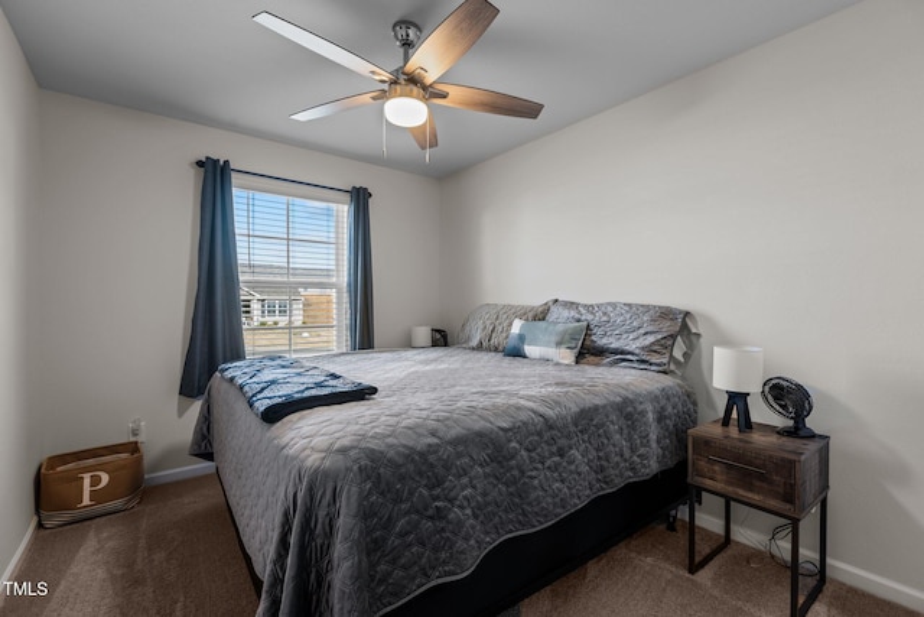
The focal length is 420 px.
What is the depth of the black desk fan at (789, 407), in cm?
175.0
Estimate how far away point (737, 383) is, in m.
1.784
